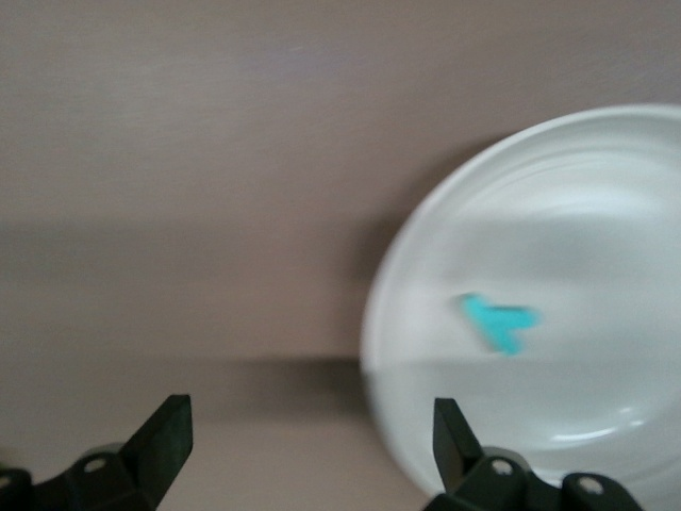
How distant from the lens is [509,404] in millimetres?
203

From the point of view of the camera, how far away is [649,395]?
198mm

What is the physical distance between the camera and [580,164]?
6.81 inches

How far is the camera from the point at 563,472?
0.675 ft

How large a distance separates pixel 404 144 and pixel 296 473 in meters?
0.181

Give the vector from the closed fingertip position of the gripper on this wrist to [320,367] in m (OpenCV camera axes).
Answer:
(-0.001, -0.003, 0.046)

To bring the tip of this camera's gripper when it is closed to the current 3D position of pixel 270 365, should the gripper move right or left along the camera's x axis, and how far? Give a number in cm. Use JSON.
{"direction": "left", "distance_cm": 2.6}

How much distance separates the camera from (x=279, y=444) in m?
0.221

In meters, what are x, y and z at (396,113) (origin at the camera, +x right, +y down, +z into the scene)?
(0.023, -0.063, 0.181)

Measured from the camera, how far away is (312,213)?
7.59 inches

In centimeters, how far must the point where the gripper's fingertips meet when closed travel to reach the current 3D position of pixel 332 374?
4.6

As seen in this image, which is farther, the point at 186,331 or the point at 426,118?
the point at 186,331

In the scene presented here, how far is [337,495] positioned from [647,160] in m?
0.222

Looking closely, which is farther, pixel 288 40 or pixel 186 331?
pixel 186 331

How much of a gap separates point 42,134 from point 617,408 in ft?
1.010

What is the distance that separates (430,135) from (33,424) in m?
0.262

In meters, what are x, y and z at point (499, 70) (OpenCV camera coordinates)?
(0.067, -0.080, 0.175)

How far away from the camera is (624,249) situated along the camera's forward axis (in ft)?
0.602

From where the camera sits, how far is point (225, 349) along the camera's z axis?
0.692 ft

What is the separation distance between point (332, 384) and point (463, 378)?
0.065 metres

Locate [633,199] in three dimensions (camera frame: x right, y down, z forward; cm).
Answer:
(12.6, -2.5, 17.7)

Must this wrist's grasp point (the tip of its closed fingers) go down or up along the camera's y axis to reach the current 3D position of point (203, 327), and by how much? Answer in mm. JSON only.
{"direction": "up", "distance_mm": 24}

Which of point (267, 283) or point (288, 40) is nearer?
point (288, 40)

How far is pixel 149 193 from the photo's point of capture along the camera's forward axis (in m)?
0.196

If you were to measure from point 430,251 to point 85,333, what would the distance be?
18.2 cm
